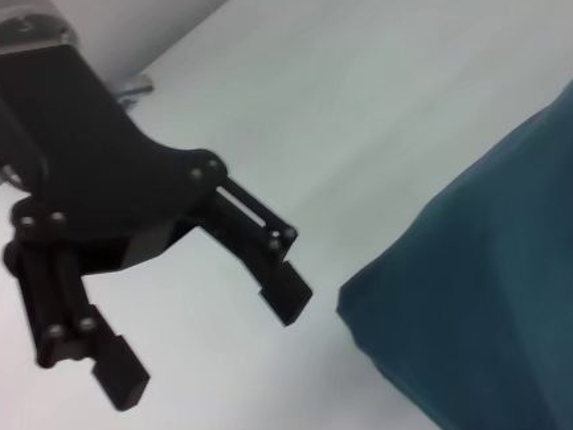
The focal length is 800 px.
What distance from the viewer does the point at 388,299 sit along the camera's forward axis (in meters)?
0.41

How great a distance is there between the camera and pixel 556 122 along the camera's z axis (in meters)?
0.43

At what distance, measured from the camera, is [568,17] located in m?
0.49

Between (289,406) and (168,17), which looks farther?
(168,17)

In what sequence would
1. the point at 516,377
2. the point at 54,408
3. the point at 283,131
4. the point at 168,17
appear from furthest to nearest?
the point at 168,17 > the point at 283,131 > the point at 54,408 > the point at 516,377

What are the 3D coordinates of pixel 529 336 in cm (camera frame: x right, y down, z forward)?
(10.8, 5.4, 35.4)

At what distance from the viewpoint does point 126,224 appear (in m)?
0.27

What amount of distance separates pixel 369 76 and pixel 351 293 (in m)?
0.20

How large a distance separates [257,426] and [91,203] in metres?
0.18

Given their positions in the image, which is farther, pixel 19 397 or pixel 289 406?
pixel 19 397

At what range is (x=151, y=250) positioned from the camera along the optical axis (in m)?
0.29

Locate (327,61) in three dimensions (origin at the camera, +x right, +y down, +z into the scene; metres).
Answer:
(0.031, -0.118, 0.612)

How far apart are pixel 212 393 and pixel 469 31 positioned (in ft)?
0.95

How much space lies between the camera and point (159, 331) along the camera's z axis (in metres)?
0.50

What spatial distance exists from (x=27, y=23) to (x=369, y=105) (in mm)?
281

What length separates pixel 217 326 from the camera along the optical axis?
1.561ft

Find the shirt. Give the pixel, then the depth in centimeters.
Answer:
[565,301], 35.6 centimeters

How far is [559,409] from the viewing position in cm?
32.5
